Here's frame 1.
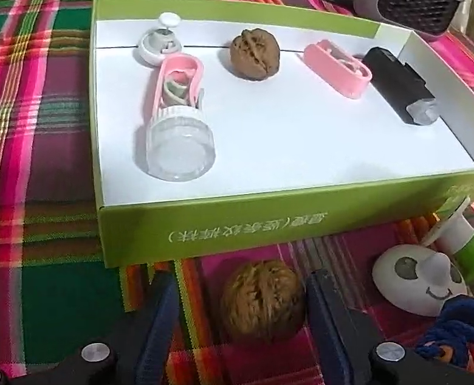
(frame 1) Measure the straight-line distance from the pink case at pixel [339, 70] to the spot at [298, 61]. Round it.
3 centimeters
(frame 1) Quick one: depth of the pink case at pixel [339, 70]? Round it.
22 centimeters
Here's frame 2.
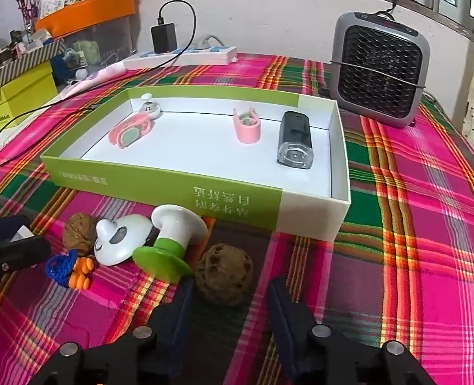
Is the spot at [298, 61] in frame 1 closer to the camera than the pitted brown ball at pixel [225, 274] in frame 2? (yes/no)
no
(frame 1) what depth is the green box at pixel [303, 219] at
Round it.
13 centimeters
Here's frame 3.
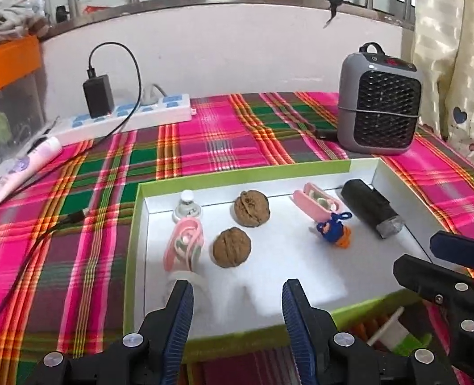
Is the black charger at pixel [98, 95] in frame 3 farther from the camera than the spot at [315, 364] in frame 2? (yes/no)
yes
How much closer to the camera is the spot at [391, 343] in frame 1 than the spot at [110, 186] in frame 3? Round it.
21 centimeters
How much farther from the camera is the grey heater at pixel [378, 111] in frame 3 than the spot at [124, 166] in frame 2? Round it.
15 centimeters
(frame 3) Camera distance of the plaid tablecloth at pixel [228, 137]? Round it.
37 centimeters
